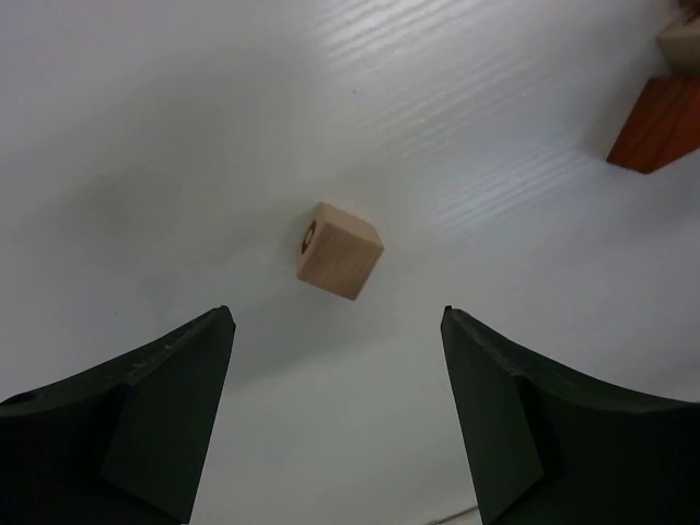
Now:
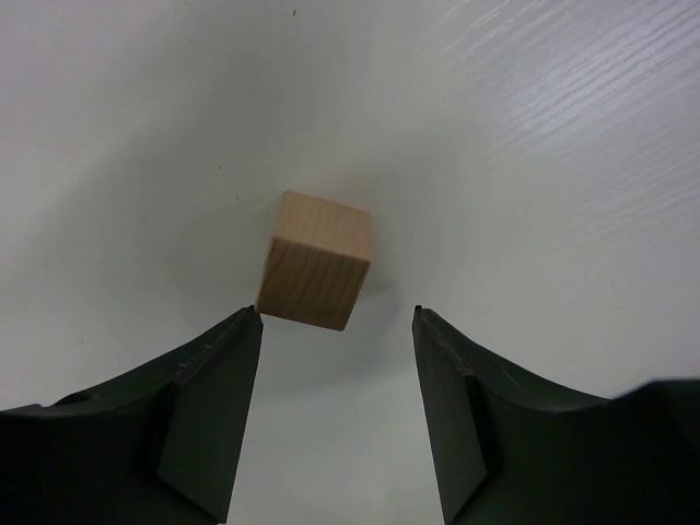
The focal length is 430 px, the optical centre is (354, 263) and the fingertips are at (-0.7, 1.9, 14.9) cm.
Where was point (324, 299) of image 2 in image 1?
[346, 274]
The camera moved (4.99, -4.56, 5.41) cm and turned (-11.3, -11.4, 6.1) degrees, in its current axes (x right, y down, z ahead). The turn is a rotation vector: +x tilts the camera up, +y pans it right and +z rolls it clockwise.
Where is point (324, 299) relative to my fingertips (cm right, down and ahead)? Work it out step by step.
In image 1: (346, 274)
Lens distortion: small
Without the rotation = (346, 274) rotated by (11.3, 11.4, -6.1) degrees = (430, 184)
Parallax in y = 184 - 299 = -115 px
Pixels from centre = 184 - 263 = -79 px
Depth = (focal length × move down - pixels from centre × move ahead) / parallax = (430 × (-4.56) - (-79) × 5.41) / (-115) = (-1960.8 - (-427.39)) / (-115) = -1533.41 / (-115) = 13.3 cm
Right of the camera = (x - centre x) × depth / focal length = (324 - 354) × 13.3 / 430 = -0.9 cm
Down from the camera = (y - centre y) × depth / focal length = (299 - 263) × 13.3 / 430 = 1.1 cm
From the fingertips = (right, down, depth) - fingertips = (-0.9, 1.1, 13.3) - (-0.7, 1.9, 14.9) = (-0.2, -0.8, -1.6) cm
Between the fingers? maybe
